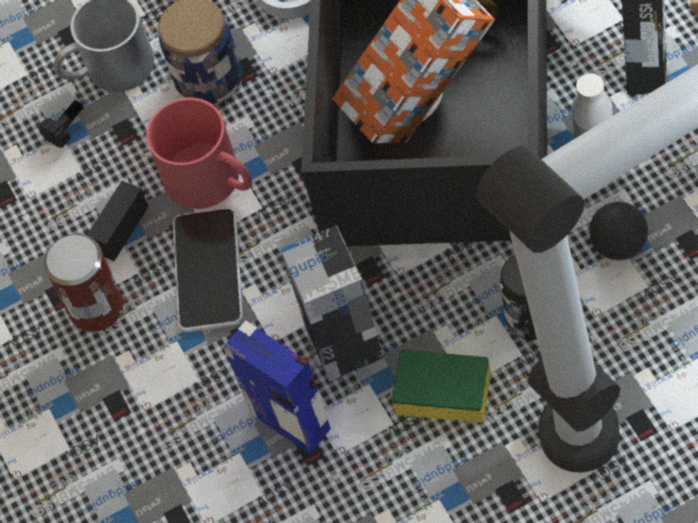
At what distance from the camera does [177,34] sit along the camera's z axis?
2.79 metres

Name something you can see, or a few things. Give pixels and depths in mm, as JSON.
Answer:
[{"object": "ball", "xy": [619, 231], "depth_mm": 2645}]

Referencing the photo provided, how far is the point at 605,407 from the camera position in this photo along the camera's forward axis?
2483mm

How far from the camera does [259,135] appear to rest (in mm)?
2845

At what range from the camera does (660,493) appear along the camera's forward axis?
8.379 feet

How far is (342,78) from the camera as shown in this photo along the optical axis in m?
2.87

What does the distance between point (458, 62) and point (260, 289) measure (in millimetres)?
347

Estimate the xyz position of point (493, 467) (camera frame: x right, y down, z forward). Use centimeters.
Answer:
(15.8, 22.5, 259.5)

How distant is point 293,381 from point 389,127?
37.5 centimetres

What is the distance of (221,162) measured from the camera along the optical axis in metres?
2.75

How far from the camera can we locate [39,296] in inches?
109.35

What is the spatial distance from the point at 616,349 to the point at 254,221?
45.7cm

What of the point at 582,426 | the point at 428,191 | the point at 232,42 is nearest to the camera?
the point at 582,426

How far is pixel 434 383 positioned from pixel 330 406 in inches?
4.99

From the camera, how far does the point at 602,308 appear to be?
2671 millimetres

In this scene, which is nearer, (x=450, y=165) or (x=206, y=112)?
(x=450, y=165)

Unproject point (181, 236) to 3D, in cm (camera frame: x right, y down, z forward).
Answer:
(-19.6, -2.9, 278.1)

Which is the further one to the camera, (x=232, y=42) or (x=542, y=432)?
(x=232, y=42)
